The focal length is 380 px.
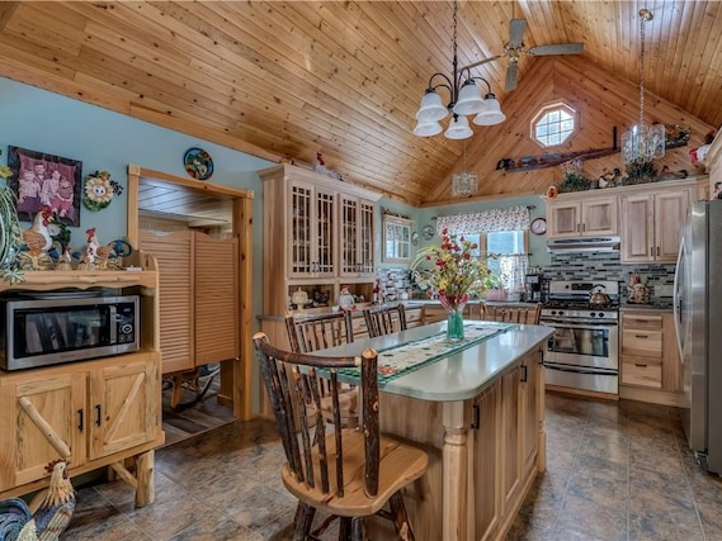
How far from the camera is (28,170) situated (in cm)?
228

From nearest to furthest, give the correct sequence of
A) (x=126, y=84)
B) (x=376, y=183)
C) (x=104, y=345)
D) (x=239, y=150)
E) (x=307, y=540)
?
(x=307, y=540)
(x=104, y=345)
(x=126, y=84)
(x=239, y=150)
(x=376, y=183)

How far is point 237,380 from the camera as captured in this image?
146 inches

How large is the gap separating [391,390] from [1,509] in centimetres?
143

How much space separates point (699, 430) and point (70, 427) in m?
3.87

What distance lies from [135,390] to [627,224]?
4.89 m

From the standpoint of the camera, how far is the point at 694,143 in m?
4.05

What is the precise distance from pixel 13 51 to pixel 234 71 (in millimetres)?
1283

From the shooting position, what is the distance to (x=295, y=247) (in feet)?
12.1

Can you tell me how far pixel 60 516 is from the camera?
1.38m

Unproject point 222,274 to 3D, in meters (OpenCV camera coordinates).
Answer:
(-1.33, 0.04, 3.69)

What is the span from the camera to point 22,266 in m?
1.98

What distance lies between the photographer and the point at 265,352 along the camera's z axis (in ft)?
4.32

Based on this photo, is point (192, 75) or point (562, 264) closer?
point (192, 75)

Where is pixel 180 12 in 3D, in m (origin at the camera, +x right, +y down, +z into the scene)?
(-1.15, -1.66, 2.46)

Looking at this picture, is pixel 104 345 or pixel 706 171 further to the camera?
pixel 706 171

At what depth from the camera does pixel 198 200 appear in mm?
4569

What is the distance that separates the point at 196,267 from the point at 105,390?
158 cm

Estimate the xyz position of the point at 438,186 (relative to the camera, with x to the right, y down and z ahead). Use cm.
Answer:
(126, -135, 606)

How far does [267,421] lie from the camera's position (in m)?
3.59

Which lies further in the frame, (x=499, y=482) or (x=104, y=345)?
(x=104, y=345)

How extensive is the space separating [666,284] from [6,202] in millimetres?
5511

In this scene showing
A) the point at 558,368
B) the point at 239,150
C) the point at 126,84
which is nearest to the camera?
the point at 126,84
